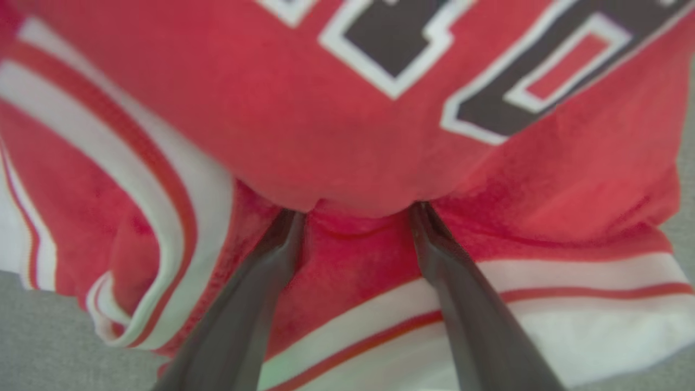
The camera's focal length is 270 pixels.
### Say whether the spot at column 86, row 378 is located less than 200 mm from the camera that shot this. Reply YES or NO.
YES

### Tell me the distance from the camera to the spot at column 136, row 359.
~94 mm

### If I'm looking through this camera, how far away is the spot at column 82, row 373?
~96 mm

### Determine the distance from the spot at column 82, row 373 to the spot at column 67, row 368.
~7 mm

